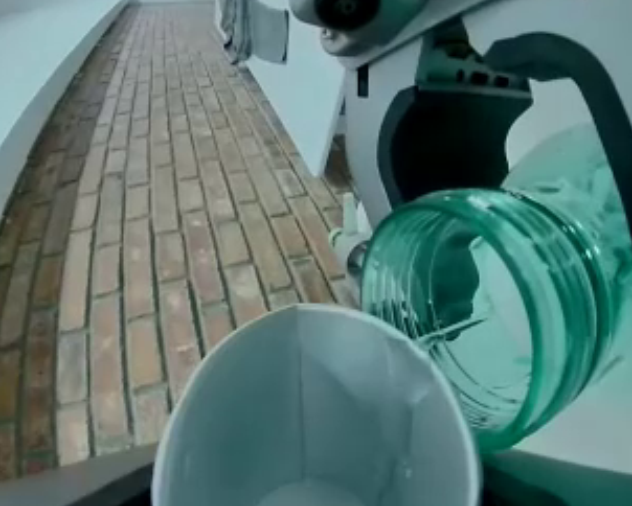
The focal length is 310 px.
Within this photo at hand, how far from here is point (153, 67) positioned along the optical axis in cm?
117.9

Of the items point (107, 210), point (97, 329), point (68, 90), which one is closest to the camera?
point (97, 329)

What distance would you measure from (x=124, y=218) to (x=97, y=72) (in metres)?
1.065

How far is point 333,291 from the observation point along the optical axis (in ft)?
1.762

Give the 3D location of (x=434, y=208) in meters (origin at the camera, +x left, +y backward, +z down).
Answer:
(-0.025, -0.064, -0.010)

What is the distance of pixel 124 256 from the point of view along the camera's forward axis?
1.679ft

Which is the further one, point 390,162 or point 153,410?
point 153,410

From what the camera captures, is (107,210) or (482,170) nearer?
(482,170)

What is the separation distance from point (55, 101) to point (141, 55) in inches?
27.10

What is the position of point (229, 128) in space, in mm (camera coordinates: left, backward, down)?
(245, -864, -359)

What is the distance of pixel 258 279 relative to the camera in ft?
1.736

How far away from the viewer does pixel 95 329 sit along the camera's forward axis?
1.349 ft

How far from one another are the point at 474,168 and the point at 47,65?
4.420 feet

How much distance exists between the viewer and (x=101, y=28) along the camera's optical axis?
56.57 inches

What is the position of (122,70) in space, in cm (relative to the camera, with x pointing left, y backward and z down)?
(81.8, -114.4, -80.5)

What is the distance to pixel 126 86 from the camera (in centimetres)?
101.9

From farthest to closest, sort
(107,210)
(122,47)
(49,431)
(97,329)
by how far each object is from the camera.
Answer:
(122,47)
(107,210)
(97,329)
(49,431)

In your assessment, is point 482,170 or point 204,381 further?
point 482,170

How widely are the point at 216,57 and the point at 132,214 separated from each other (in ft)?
3.717

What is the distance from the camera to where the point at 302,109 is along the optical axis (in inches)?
27.76

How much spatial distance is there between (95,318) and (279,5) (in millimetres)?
836

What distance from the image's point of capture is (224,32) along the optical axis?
1.207 meters

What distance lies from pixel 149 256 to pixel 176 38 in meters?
1.688
